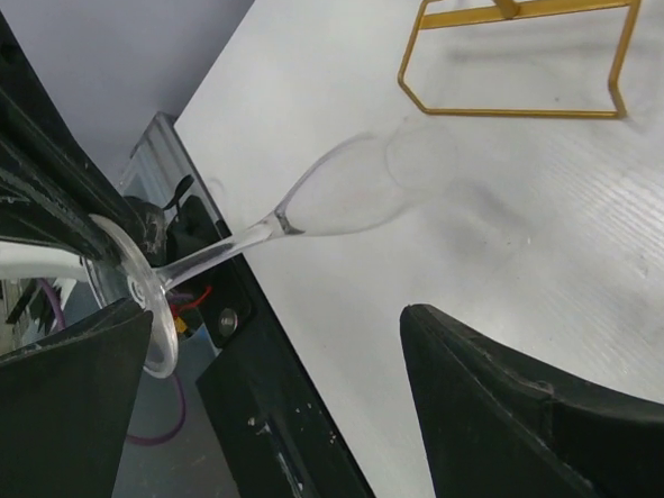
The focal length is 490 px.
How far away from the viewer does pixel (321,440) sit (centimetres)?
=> 42.4 cm
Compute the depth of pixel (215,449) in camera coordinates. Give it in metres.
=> 0.502 m
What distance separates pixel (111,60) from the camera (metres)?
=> 0.618 m
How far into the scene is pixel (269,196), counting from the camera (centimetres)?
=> 53.2 cm
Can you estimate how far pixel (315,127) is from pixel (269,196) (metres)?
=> 0.089 m
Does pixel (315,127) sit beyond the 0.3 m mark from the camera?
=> yes
